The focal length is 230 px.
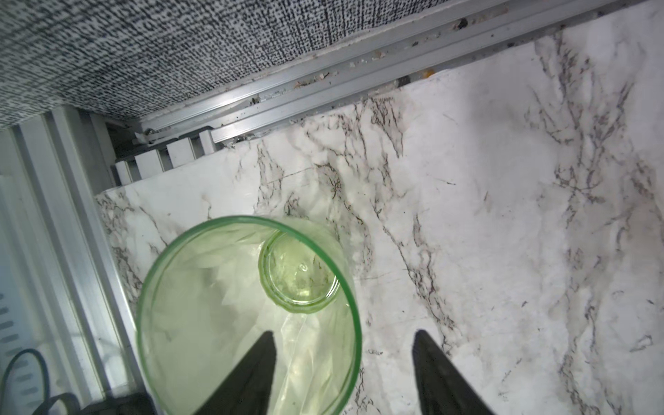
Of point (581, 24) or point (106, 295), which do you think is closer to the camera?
point (581, 24)

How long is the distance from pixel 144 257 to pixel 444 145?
0.240 m

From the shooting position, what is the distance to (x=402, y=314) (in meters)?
0.172

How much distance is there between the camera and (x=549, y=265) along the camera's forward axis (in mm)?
163

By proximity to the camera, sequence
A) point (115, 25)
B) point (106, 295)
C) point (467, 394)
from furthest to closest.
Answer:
point (106, 295) > point (115, 25) > point (467, 394)

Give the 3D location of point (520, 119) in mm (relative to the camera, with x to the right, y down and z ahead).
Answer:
(120, -59, 157)

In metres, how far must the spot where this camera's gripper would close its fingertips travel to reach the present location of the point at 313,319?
0.089

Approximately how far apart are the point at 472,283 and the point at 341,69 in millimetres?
193

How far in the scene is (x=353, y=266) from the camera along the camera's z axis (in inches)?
6.77

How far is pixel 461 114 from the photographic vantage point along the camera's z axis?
159mm

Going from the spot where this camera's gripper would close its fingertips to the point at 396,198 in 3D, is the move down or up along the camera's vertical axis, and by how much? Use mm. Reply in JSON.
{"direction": "up", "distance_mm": 61}

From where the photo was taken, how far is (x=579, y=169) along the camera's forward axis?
0.157 metres

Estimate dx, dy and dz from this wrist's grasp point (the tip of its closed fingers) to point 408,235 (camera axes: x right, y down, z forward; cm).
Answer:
(4.9, -3.6, 7.3)

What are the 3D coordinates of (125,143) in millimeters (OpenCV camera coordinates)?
(-197, -60, 210)

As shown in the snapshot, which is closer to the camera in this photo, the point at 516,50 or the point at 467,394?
the point at 467,394

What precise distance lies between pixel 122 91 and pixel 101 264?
5.07 inches

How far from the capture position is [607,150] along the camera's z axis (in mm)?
155

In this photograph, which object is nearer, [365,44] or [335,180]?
[335,180]

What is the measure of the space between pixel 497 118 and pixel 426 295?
0.411 ft

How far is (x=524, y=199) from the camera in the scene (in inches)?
6.32

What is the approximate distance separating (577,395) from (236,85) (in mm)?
356

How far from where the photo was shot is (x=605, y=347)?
0.539ft

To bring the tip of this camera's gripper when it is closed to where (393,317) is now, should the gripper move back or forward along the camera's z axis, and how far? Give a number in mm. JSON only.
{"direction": "forward", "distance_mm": 79}

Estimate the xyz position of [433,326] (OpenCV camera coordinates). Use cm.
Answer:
(6.7, 7.8, 17.1)

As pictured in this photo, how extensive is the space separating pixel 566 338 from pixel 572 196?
9.5 cm

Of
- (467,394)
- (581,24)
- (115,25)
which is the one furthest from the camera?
(581,24)

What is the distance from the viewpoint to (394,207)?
0.167 m
